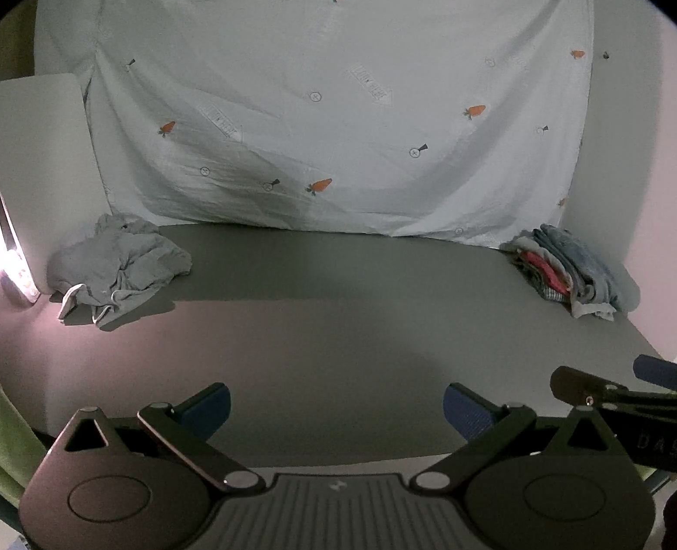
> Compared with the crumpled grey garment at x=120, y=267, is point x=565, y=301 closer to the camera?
No
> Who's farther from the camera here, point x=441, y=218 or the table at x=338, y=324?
Point x=441, y=218
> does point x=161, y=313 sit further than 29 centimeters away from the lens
Yes
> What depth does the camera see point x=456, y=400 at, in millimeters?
Approx. 115 millimeters
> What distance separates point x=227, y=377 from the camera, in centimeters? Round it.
Approx. 43 centimeters
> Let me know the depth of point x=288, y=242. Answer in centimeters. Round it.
Approx. 86 centimeters
